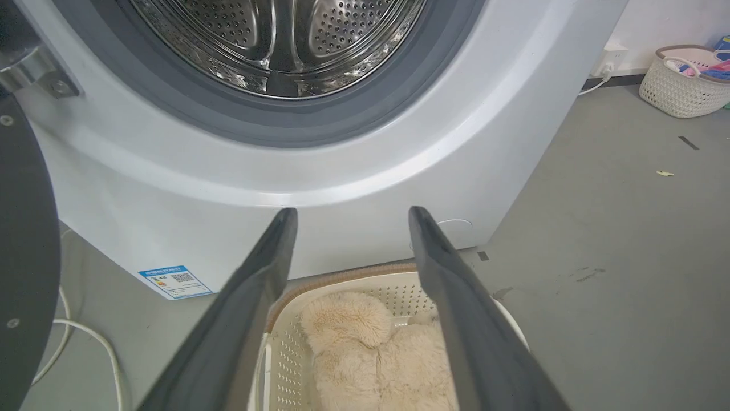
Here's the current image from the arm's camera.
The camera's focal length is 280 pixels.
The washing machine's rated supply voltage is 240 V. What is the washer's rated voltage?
240 V
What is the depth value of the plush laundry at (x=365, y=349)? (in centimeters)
Roughly 36.5 cm
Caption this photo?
A gripper hovers over a basket of fluffy beige fabric in front of an open washing machine.
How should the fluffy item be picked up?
Pinch a thick fold firmly and lift it slowly so it doesn't snag on the rim.
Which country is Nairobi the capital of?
Kenya
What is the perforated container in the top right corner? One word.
Basket
